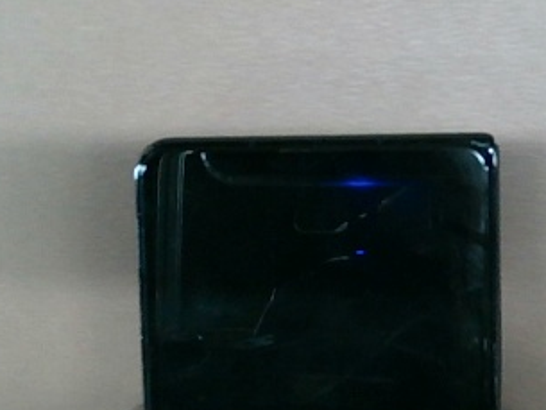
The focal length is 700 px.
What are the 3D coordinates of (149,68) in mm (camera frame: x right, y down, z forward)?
(-25, -28, 146)

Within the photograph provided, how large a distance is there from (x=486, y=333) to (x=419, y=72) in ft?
0.175

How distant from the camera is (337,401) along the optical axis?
0.430 ft

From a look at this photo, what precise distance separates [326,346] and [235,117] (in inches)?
1.97

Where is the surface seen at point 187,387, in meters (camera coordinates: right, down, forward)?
(-0.016, 0.034, 0.136)

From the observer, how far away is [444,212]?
125 millimetres

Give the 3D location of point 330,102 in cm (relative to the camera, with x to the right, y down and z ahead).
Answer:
(1.2, -2.1, 14.1)

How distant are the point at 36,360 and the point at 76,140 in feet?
0.159

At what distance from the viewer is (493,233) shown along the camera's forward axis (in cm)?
12.5

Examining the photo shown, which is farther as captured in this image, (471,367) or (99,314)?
(99,314)

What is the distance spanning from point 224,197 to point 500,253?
5.8cm

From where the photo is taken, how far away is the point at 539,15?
0.132 m

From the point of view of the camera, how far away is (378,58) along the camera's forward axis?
0.139 m

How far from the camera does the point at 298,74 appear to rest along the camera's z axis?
0.142 metres

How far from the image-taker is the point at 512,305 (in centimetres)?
14.0

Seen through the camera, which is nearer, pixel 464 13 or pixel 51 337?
pixel 464 13

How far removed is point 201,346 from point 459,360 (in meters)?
0.048

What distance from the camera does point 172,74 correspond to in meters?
0.146

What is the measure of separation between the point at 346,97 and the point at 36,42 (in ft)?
0.213

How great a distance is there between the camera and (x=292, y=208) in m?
0.129

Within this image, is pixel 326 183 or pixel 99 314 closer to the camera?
pixel 326 183
